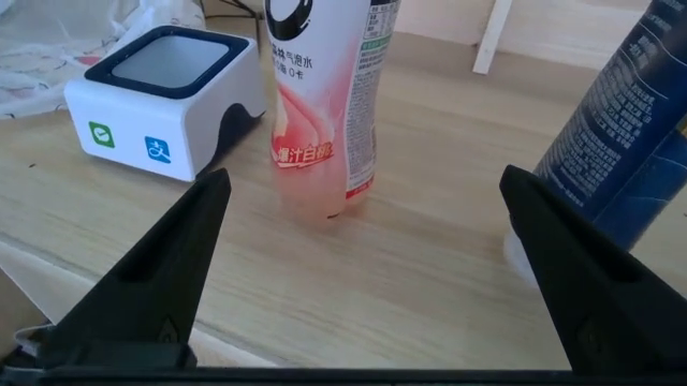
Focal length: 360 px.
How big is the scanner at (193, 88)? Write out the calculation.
True span ≈ 14.0 cm
Edge pixels: (93, 155), (256, 47)
Apparent span = √((256 − 93)² + (155 − 47)²) = 196 px
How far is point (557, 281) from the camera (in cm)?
9.0
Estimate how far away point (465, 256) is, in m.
0.226
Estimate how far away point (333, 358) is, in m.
0.171
